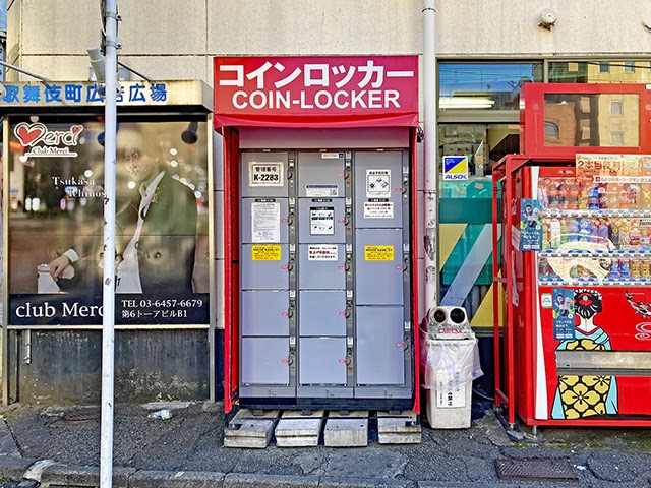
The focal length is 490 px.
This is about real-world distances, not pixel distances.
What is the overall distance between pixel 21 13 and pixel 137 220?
2.69m

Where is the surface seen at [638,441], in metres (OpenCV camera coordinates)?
(2.65, 1.68, 4.12)

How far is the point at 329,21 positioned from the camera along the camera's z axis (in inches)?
211

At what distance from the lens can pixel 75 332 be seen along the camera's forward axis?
17.0 ft

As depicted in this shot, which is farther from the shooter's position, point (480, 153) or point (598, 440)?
point (480, 153)

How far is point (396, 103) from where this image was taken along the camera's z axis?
13.1 feet

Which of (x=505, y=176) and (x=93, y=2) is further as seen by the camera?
(x=93, y=2)

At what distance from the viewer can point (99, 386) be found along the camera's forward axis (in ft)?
17.1

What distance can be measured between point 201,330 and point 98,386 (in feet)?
4.20

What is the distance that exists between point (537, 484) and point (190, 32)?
5.39m

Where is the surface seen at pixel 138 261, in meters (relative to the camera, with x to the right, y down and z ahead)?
(-1.99, 0.19, 5.19)

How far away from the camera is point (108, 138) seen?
3.35 meters

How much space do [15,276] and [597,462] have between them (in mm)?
5750

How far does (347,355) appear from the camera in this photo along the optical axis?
4492mm

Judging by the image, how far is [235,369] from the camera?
14.9ft

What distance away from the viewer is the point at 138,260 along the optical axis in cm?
519

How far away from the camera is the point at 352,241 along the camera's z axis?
4.48m

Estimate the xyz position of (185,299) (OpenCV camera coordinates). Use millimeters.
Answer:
(-1486, 589, 5168)

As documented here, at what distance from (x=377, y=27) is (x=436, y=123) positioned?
1235 millimetres

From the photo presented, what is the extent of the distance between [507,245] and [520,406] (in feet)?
4.70

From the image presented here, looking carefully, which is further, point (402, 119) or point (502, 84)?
point (502, 84)
